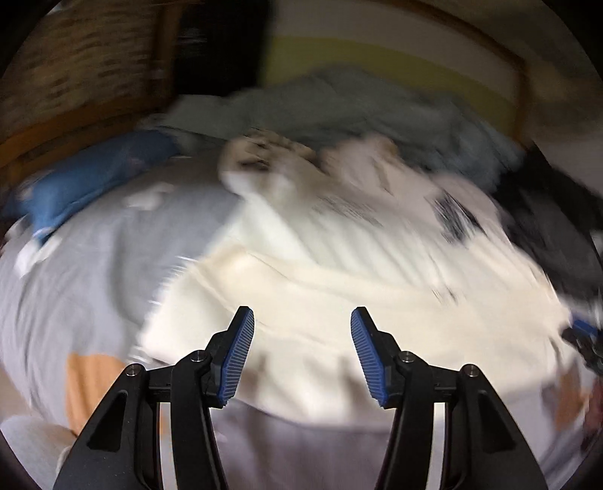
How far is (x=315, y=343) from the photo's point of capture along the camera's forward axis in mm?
182

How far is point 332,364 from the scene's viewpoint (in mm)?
167

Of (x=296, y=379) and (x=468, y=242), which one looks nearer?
(x=296, y=379)

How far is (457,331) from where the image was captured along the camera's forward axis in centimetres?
19.1

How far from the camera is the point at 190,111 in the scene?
2.084 feet

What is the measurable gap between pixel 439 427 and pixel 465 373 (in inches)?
4.73

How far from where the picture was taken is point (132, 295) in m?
0.196

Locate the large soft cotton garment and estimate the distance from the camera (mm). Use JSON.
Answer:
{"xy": [339, 287], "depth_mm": 243}

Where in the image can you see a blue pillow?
(87, 181)

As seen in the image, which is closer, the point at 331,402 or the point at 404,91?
the point at 331,402

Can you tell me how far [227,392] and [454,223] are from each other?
44.6 centimetres

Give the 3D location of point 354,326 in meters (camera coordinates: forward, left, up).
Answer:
(0.112, -0.028, -0.038)

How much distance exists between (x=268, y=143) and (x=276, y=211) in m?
0.298

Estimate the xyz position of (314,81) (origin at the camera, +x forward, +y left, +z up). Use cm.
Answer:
(72.1, -5.4, 65.4)

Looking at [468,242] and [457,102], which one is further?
[457,102]

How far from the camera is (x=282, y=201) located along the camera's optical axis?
14.13 inches

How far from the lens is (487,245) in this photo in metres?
0.314

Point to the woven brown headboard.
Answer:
(83, 60)

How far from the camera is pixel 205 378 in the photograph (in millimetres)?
67

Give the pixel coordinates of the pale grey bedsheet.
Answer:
(75, 271)

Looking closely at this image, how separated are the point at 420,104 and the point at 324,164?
0.512 metres
